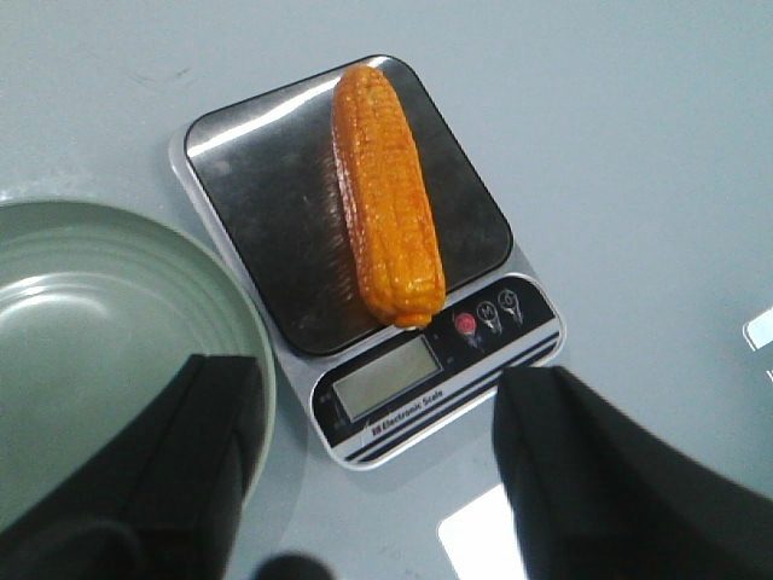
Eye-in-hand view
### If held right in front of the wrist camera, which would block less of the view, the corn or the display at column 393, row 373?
the display

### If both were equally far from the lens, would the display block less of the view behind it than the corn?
yes

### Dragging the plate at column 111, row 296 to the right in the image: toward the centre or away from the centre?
toward the centre

